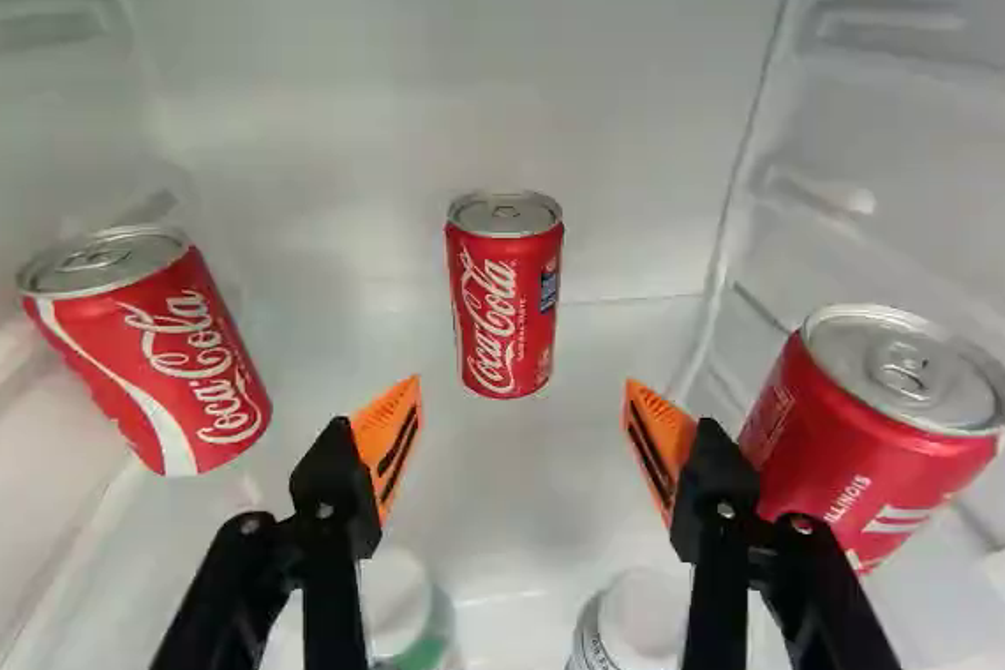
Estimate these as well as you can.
If the items were numbered upward starting from the bottom of the picture, which of the red drink can at [880, 415] or the red metal can at [127, 302] gets the larger number? Answer: The red metal can
Suppose the image were accidentally flipped horizontally. Would the red drink can at [880, 415] then show up to the right or left of the red metal can at [127, 302]? Answer: Left
If the arm adds an item to the right end of the row formed by the red drink can at [880, 415] and the red metal can at [127, 302], which one does it go next to, the red drink can at [880, 415] or the red metal can at [127, 302]? Answer: The red drink can
Scanning the photo bottom row first and moving up, which gets encountered earlier, the red metal can at [127, 302] or the red drink can at [880, 415]? Answer: The red drink can
